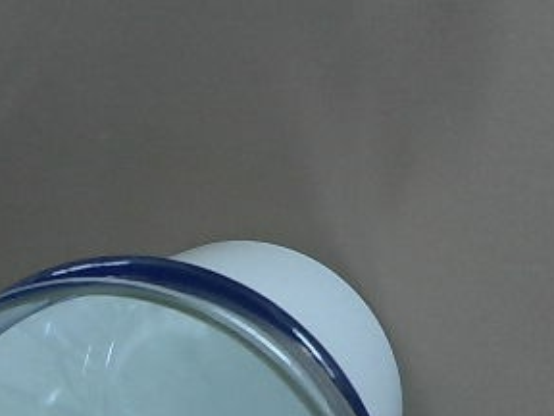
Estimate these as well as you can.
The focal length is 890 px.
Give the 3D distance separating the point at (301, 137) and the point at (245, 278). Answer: 53 mm.
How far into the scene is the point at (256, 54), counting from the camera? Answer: 284 mm.
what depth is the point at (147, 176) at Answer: 295 mm.
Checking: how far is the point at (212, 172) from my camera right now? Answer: 290 mm.
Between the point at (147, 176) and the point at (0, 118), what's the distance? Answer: 56 mm.
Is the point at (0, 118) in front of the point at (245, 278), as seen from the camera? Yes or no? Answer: No.
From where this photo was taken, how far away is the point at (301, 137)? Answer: 282 mm.
